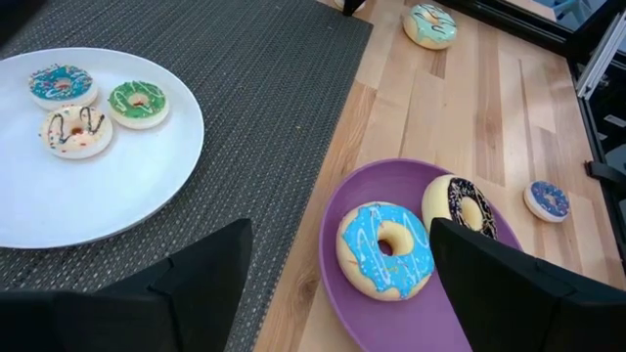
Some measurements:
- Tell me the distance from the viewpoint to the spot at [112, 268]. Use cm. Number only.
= 22.5
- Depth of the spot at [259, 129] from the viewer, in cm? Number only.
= 32.1
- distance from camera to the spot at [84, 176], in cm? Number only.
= 25.0
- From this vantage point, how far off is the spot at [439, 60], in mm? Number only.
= 468
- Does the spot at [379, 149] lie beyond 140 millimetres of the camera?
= Yes.
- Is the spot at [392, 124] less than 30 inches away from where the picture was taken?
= Yes.
